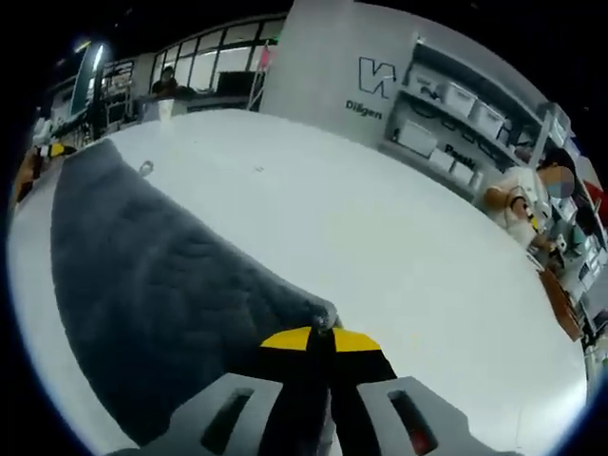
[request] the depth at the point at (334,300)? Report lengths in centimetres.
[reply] 15.6
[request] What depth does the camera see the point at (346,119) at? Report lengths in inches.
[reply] 85.6
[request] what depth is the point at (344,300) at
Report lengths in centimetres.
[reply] 15.9
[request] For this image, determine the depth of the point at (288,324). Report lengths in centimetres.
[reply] 12.5
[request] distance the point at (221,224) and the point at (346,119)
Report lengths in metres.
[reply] 2.502
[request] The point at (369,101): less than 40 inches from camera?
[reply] Nope
